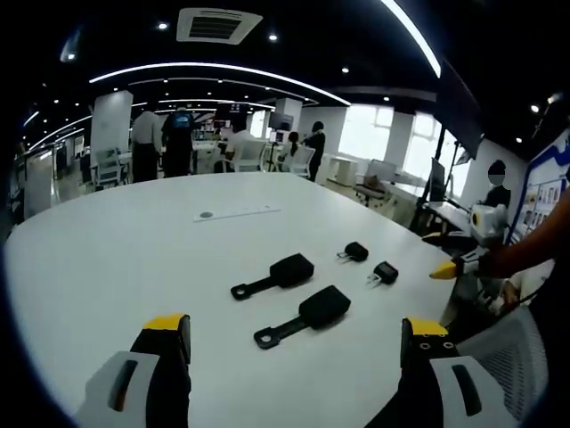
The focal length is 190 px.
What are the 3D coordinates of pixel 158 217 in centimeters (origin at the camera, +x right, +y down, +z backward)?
(-40.9, -3.8, -46.2)

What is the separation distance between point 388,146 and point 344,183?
63.89 inches

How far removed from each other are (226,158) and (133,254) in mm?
2668

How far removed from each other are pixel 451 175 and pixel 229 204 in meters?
1.92

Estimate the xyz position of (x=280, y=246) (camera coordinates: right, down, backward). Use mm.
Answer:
(-32, 40, -441)

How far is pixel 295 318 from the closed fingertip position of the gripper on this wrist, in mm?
167

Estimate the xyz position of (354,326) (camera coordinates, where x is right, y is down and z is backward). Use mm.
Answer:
(97, 156, -264)

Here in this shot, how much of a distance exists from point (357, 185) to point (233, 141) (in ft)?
6.63

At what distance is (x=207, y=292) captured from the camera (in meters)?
0.28

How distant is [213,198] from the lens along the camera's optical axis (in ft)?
2.12

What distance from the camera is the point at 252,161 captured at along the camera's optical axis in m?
2.71

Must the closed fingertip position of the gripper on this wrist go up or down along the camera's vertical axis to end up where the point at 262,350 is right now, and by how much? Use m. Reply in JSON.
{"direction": "down", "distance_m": 0.101}

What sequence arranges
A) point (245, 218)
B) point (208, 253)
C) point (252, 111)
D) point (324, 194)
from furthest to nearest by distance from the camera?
point (252, 111), point (324, 194), point (245, 218), point (208, 253)

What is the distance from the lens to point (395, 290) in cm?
35.4

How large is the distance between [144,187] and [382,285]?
3.267 ft

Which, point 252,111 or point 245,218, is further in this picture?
point 252,111

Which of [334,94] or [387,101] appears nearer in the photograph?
[387,101]

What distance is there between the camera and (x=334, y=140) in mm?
5426

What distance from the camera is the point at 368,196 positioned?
9.030 ft

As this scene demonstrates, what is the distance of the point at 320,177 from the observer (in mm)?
4495

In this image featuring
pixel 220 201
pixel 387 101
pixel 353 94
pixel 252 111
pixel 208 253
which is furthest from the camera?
pixel 252 111

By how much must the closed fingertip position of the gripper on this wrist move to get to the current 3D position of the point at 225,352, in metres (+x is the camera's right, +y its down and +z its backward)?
(-0.091, 0.100, -0.079)

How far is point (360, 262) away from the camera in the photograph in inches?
16.99

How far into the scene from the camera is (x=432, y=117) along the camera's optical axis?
2967mm

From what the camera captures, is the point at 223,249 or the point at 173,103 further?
the point at 173,103

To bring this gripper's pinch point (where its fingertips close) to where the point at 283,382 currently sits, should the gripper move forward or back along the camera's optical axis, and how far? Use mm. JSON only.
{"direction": "forward", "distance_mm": 58}

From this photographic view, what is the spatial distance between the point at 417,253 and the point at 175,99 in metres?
7.21
